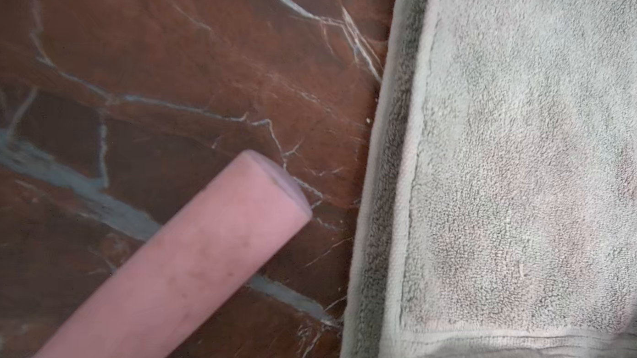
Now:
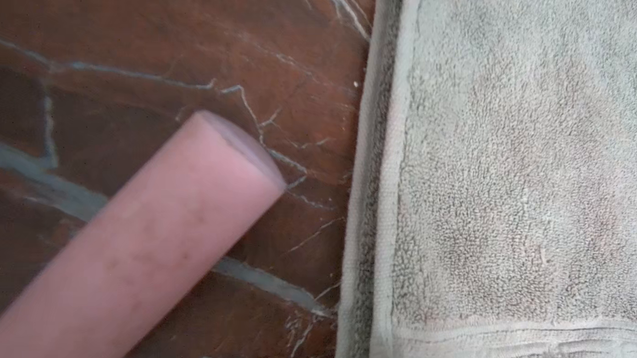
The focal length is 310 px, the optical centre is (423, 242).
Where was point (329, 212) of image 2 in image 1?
[340, 233]
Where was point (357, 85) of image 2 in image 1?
[368, 121]
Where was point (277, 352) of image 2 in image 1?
[289, 357]
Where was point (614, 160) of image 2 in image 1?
[587, 195]
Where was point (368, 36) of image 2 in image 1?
[379, 78]
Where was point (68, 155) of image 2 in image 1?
[117, 177]
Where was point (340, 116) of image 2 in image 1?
[353, 148]
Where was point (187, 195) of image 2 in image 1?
[236, 223]
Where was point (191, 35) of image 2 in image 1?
[229, 73]
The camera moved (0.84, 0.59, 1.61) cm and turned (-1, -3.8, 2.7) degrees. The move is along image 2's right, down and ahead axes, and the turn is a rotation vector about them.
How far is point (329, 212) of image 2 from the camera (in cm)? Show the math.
Same point in image 1: (340, 233)
Lens distortion: small
Without the rotation = (340, 233) rotated by (1, 3.8, -2.7) degrees = (361, 231)
Shift in x = 361 - 329 = 32 px
Pixels from centre = 361 - 423 = -62 px
Depth = (focal length * move right - pixels from centre * move ahead) / shift = (310 * 0.84 - (-62) * 1.61) / 32 = (260.4 - (-99.82)) / 32 = 360.22 / 32 = 11.3 cm
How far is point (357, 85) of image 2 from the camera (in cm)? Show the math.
Same point in image 1: (368, 121)
Lens distortion: small, but non-square pixels can throw off triangulation
Depth: about 11.7 cm
